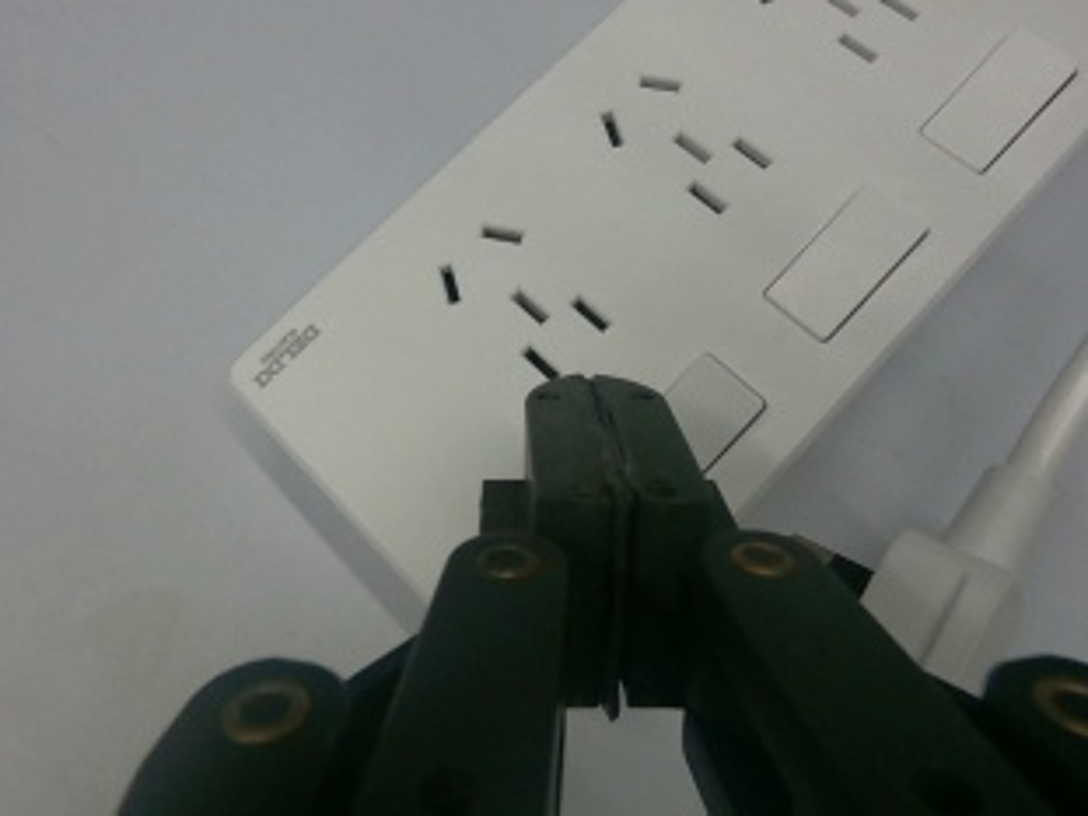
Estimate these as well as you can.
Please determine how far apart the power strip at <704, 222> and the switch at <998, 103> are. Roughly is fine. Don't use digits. six centimetres
